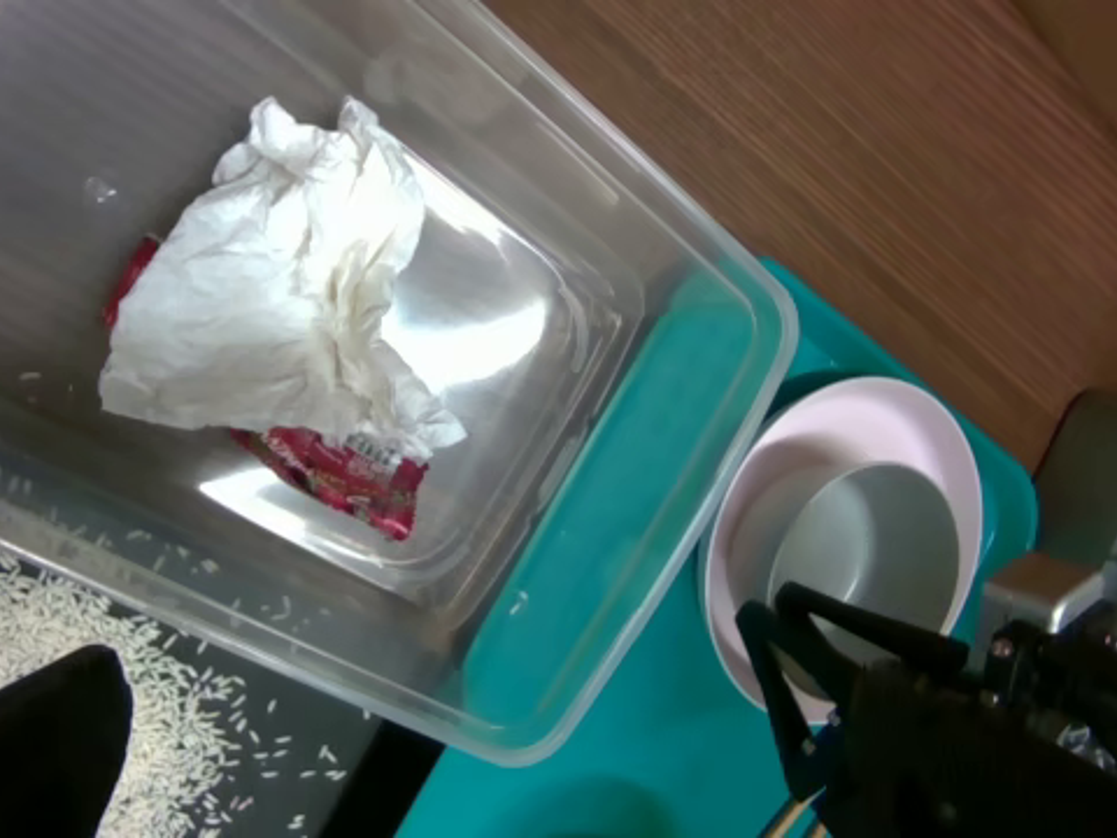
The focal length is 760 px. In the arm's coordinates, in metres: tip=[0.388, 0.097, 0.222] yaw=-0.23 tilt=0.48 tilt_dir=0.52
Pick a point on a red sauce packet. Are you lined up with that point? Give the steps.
Red sauce packet: pixel (354, 476)
Going straight down, the gripper lands at: (301, 445)
Offset right in the image ≈ 0.019 m
Offset up in the image ≈ -0.013 m
Image right, in the arm's axes = (cos(yaw), sin(yaw)) = (cos(-0.23), sin(-0.23)) = (0.974, -0.228)
Image up, in the arm's axes = (-sin(yaw), cos(yaw)) = (0.228, 0.974)
Move = offset right × image right + offset up × image up = 0.019 × (0.974, -0.228) + (-0.013) × (0.228, 0.974) = (0.016, -0.017) m
New position = tip + move = (0.388, 0.097) + (0.016, -0.017) = (0.404, 0.080) m
Distance to move = √(0.016² + (-0.017)²) = 0.023 m
Lined up (within 0.02 m)? 0.023 ≥ 0.02, so no
